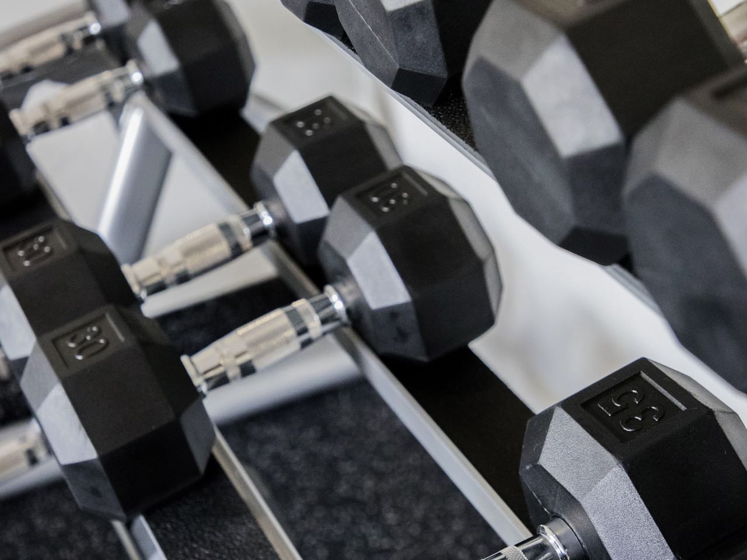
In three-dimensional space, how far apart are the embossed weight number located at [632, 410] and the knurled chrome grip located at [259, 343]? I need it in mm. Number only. 290
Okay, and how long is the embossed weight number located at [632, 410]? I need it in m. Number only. 0.041
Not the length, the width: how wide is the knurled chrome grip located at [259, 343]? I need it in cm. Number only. 3.4
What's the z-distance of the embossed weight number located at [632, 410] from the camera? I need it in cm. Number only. 84.2
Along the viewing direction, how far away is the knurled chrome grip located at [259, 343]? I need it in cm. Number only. 99.1
